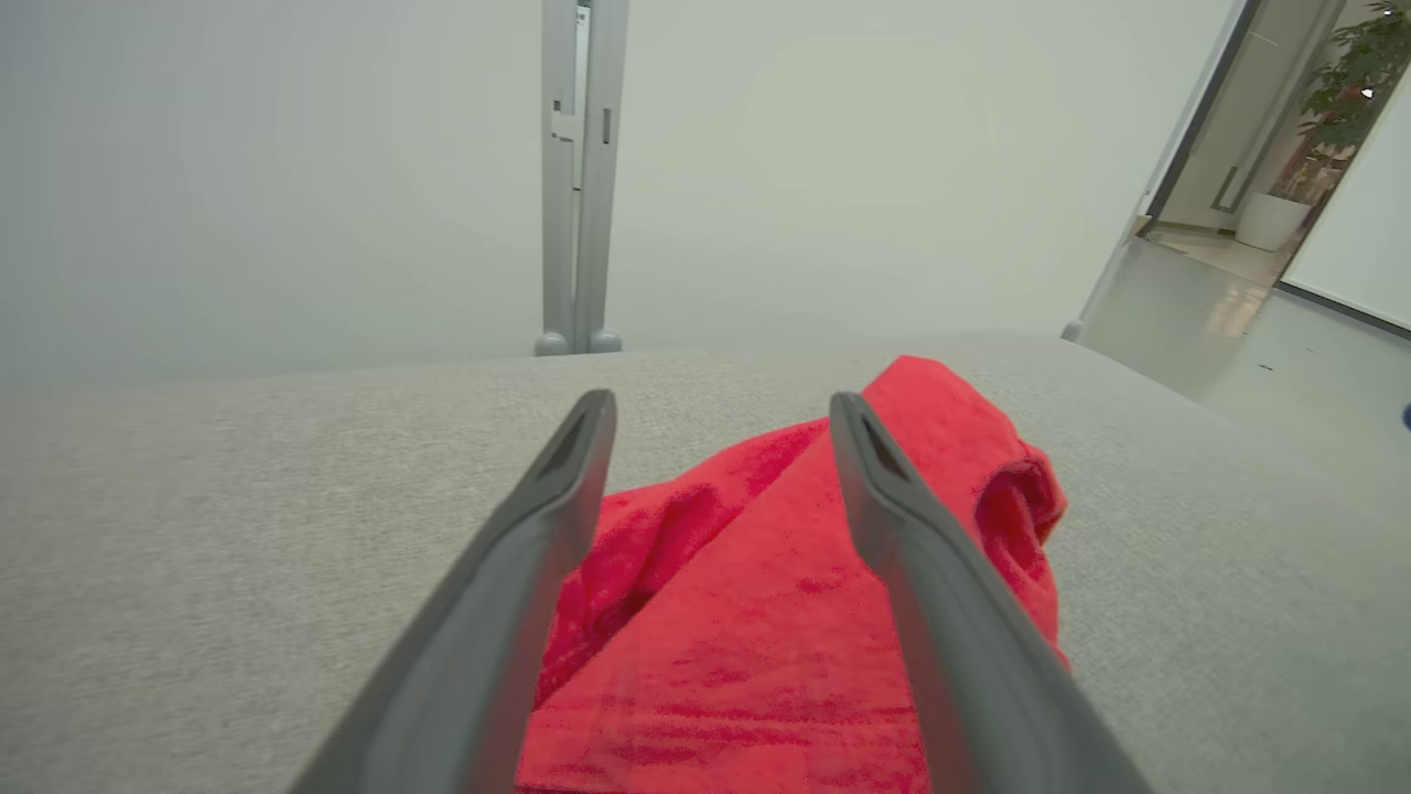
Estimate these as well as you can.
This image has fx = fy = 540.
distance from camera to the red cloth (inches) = 5.5
